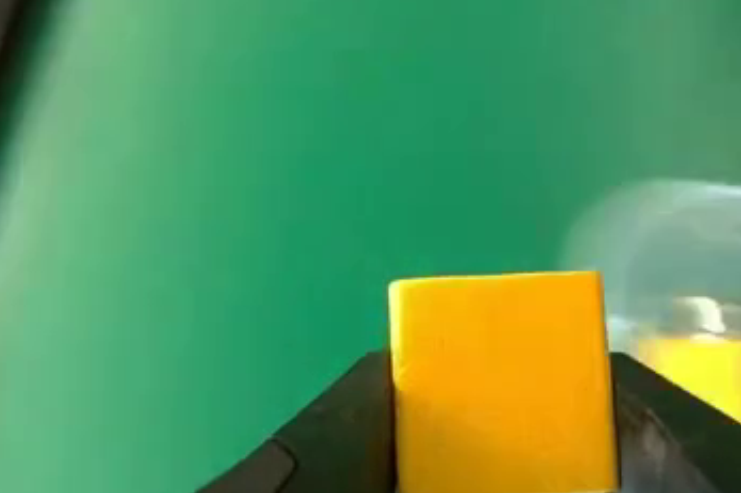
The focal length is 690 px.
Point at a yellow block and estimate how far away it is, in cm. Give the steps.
Pixel: (498, 336)
Opposite edges: (395, 392), (608, 381)
Apparent size = √((608 − 395)² + (392 − 381)²) = 213 px
True size ≈ 2.9 cm
Depth = focal length × true size / apparent size = 690 × 2.9 / 213 = 9.4 cm
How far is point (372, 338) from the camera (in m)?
0.255
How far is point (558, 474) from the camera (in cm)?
9.1
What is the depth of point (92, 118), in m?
0.311
